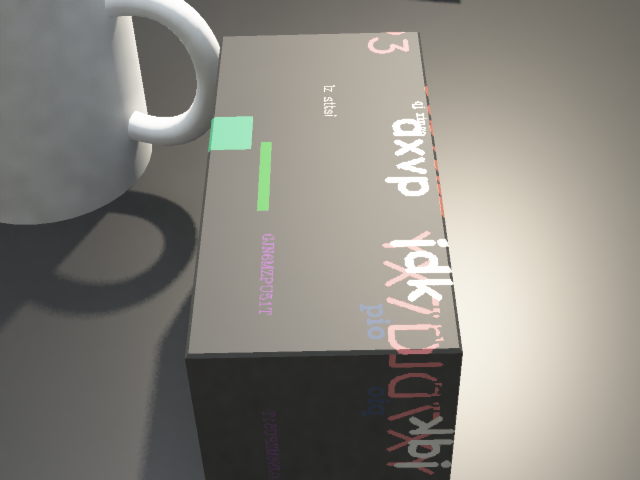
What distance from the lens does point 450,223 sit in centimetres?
37.1

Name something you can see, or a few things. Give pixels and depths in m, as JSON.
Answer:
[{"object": "mug", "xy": [86, 102], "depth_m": 0.352}]

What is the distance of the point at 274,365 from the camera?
0.237 metres

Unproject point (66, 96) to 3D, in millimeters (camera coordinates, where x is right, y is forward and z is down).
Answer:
(-82, 346, -46)

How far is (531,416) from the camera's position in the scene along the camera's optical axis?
0.310m

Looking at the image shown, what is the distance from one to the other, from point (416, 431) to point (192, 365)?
57mm

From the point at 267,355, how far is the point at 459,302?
12.2cm

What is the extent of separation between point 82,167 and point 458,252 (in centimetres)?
13.1

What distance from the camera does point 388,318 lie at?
241mm

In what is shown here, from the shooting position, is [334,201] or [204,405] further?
[334,201]

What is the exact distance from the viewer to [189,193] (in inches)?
15.19

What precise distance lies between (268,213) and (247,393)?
0.048m

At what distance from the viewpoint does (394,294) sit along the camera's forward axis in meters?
0.246

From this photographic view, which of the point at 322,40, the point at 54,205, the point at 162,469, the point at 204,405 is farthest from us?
the point at 54,205

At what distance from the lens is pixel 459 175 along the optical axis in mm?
389

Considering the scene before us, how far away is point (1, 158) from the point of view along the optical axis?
35.5cm

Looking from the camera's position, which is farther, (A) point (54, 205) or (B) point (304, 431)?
(A) point (54, 205)

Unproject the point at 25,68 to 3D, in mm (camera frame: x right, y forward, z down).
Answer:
(-92, 333, -53)
